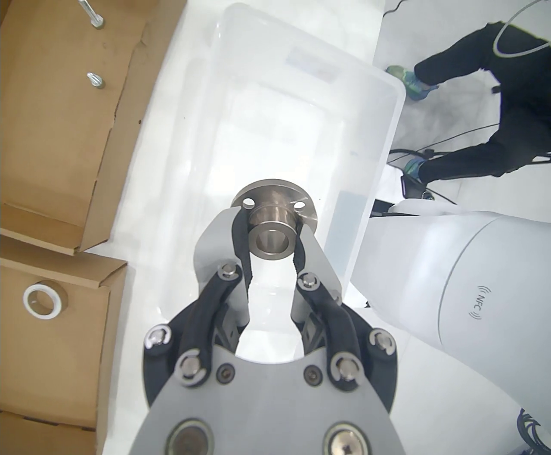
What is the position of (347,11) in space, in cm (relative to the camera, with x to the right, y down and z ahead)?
(11.5, -31.9, 27.4)

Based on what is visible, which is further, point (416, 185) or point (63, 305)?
point (416, 185)

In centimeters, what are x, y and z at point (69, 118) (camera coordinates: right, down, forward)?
(-23.7, -13.3, 22.5)

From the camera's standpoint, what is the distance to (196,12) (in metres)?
0.235

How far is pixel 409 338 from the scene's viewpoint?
143.8cm

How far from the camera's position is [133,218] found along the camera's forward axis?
0.261 metres

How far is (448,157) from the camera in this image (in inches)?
35.88

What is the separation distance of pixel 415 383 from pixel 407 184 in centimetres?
171.1

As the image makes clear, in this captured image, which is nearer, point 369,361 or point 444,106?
point 369,361

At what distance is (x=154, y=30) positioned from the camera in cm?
19.2

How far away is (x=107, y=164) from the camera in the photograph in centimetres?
19.9

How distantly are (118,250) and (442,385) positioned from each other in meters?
2.597

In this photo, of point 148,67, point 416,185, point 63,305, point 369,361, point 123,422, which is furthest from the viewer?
point 416,185

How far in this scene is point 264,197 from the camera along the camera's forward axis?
120 mm

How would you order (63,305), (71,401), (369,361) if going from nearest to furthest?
(369,361) < (63,305) < (71,401)

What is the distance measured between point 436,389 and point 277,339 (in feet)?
7.518

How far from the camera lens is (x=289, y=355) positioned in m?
0.349

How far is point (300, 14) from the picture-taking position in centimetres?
26.3

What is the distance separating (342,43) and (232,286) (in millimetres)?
377

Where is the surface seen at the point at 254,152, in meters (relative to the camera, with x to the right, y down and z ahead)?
(-0.019, -0.107, 0.282)

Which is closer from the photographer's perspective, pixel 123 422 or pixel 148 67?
pixel 148 67

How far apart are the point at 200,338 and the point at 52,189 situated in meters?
0.307

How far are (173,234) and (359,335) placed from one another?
26.0 centimetres
